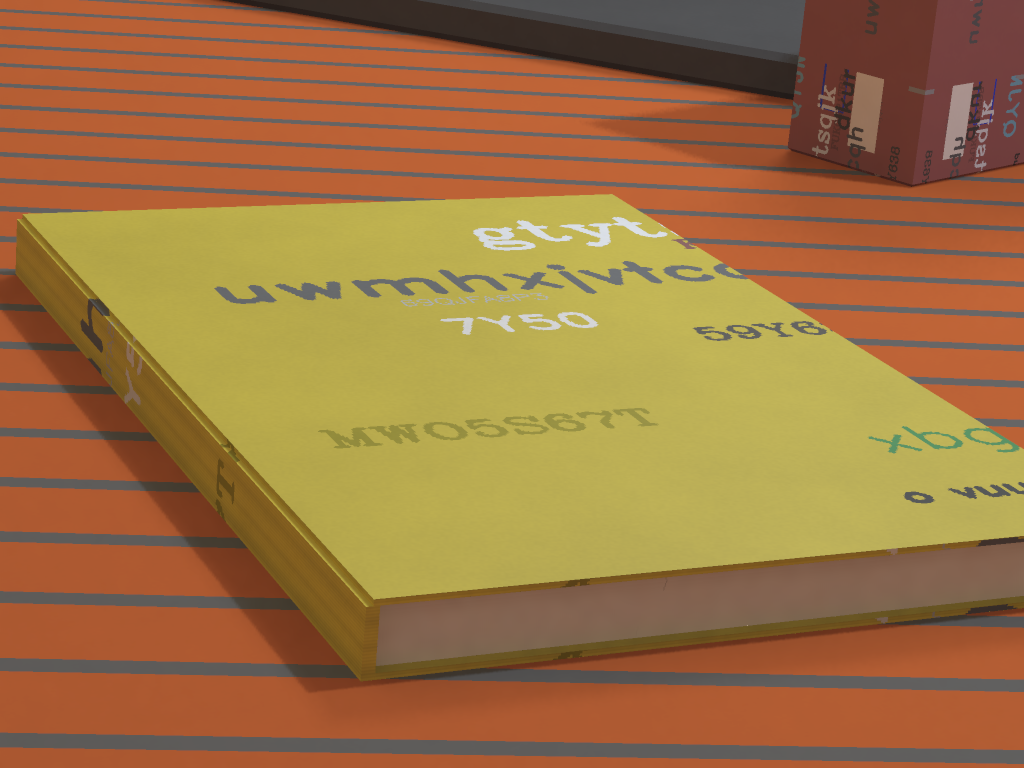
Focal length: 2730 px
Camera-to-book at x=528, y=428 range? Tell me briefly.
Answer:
Estimated at 16.8 inches.
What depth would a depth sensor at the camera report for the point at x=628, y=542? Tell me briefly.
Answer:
About 15.2 inches.
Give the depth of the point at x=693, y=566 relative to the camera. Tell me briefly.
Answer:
Depth: 14.9 inches.
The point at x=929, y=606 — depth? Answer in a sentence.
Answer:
I'd say 15.8 inches.
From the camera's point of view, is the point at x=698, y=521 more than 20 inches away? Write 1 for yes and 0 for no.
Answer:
0
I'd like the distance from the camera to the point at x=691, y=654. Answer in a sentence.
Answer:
I'd say 15.0 inches.
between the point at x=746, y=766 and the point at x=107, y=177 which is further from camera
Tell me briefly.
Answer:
The point at x=107, y=177, I'd say.
